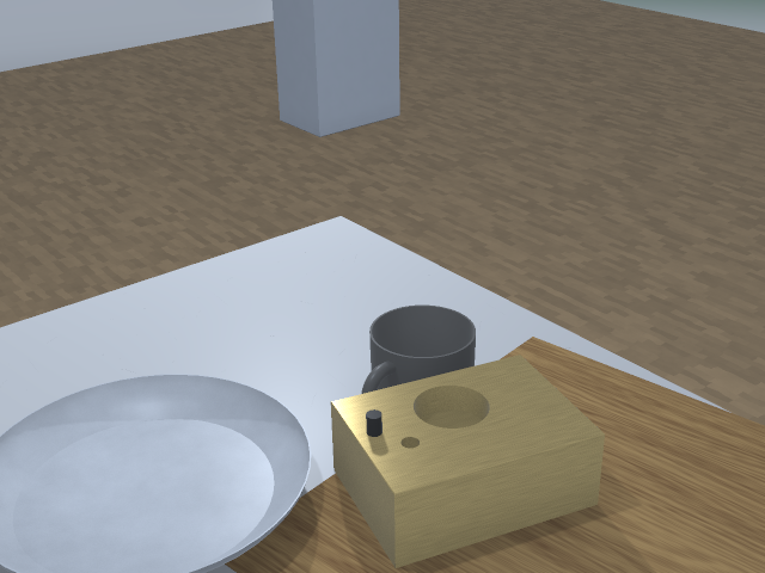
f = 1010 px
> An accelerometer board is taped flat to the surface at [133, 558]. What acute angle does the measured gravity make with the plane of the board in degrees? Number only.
90
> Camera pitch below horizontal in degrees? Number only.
28
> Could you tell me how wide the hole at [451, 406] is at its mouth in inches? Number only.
2
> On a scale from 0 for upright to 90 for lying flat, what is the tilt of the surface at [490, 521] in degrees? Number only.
0
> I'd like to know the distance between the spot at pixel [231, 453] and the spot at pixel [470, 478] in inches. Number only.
7
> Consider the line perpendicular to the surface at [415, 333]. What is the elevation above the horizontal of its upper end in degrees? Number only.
1
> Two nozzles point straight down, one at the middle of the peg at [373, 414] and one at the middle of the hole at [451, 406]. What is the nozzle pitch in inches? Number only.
2
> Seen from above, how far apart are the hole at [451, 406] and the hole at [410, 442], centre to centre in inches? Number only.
2
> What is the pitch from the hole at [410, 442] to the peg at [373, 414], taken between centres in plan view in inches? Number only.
1
